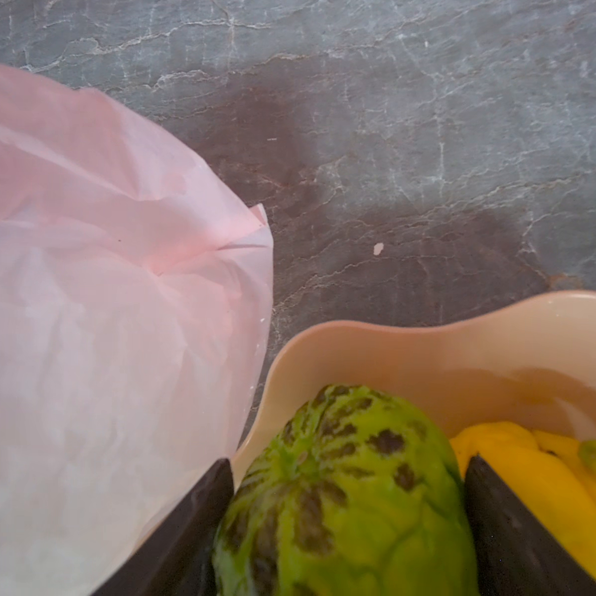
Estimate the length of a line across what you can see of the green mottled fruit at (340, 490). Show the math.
Physical size ≈ 5.4 cm
Edge pixels: (237, 490), (462, 490)
Size in the image = 462 − 237 = 225 px
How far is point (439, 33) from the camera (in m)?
0.214
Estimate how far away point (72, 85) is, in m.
0.254
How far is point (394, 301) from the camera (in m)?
0.186
